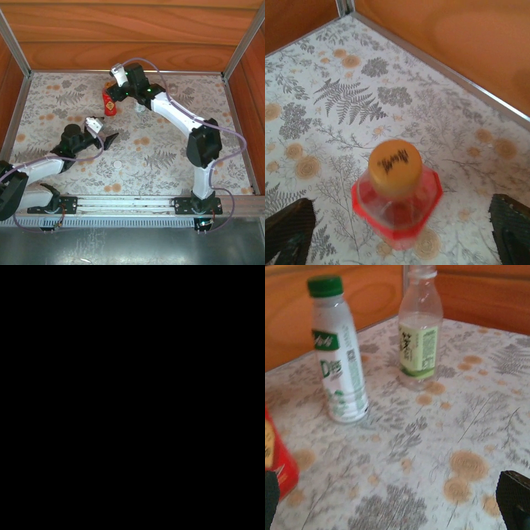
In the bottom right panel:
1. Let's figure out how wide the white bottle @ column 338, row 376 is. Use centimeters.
It's about 5.4 cm across.
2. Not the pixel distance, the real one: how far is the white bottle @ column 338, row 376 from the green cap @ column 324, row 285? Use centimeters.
It comes to 10.7 cm.
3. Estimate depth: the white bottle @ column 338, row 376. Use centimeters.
The camera is 29.9 cm from the white bottle @ column 338, row 376.
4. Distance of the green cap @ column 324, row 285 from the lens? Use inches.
Depth: 9.6 in.
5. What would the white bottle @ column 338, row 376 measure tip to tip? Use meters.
0.196 m, roughly.
